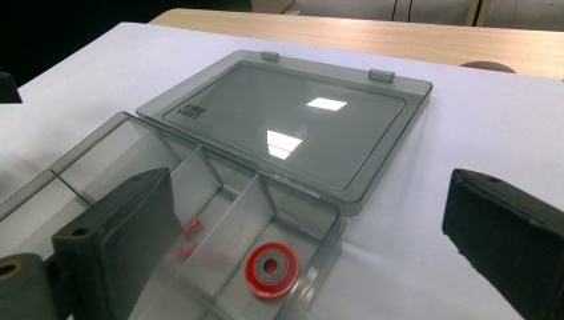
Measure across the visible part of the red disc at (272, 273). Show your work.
Real size ≈ 2.7 cm
Endpoints: (272, 243), (272, 296)
Size in pixels = 296 − 243 = 53 px
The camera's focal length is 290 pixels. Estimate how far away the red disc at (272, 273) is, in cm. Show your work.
Depth = focal length × real size / size in pixels = 290 × 2.7 / 53 = 14.8 cm
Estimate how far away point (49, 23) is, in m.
0.67
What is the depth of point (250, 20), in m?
0.43
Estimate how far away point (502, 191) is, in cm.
7.0
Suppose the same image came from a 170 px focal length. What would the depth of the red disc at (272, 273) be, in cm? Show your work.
Depth = focal length × real size / size in pixels = 170 × 2.7 / 53 = 8.7 cm
